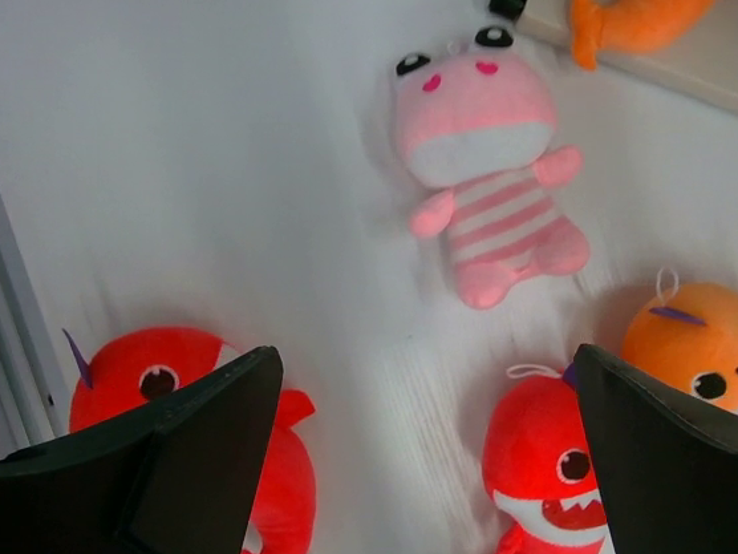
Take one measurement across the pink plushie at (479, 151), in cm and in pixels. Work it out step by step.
Real size ≈ 16.5 cm
Opposite edges: (442, 60), (530, 275)
Size in the image = √((530 − 442)² + (275 − 60)²) = 232 px
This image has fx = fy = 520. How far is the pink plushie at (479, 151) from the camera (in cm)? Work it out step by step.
Distance from the camera = focal length × real size / size in the image = 520 × 16.5 / 232 = 37.0 cm
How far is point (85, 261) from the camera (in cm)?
40.1
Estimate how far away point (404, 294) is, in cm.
42.6
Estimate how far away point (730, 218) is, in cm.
45.3
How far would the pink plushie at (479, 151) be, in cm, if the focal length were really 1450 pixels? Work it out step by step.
Distance from the camera = focal length × real size / size in the image = 1450 × 16.5 / 232 = 103.1 cm
